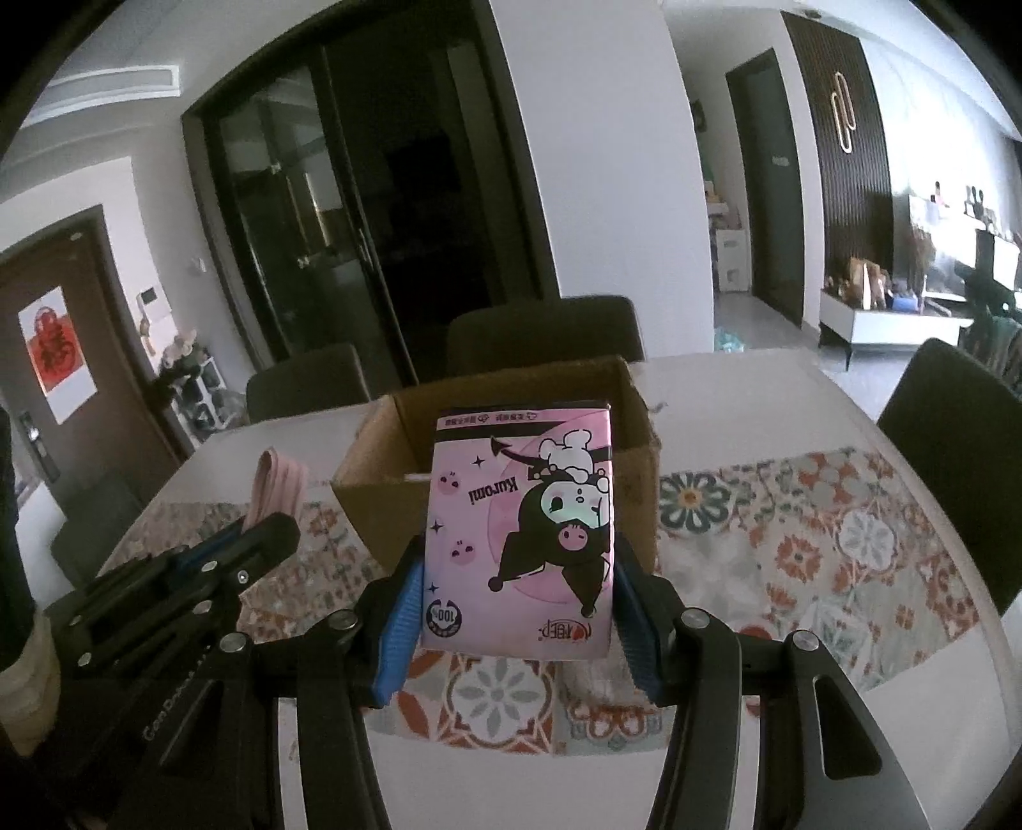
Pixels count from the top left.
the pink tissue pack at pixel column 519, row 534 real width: 50 mm.
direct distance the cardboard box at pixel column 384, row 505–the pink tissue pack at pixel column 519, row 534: 196 mm.
